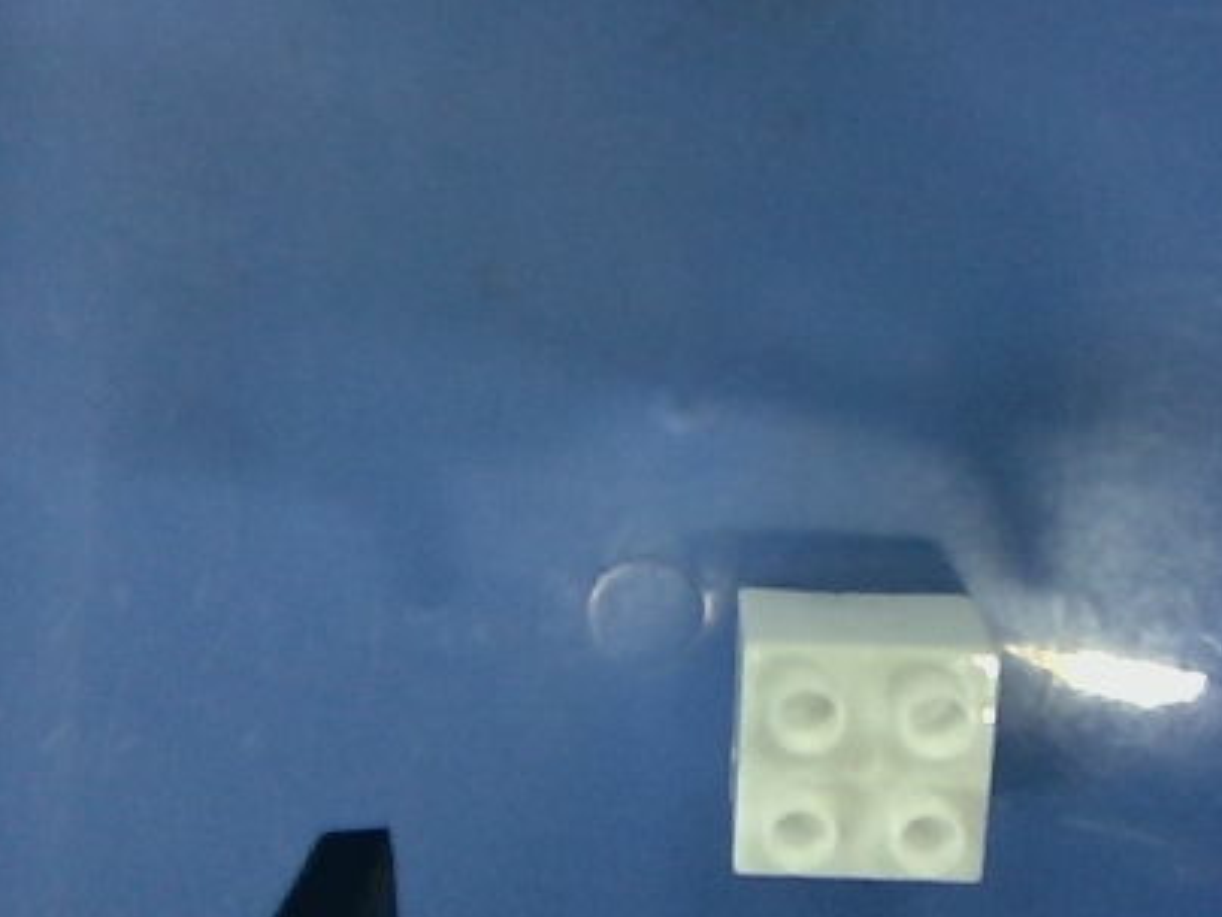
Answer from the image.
true width of the white block ... 32 mm
the white block range from camera ... 173 mm
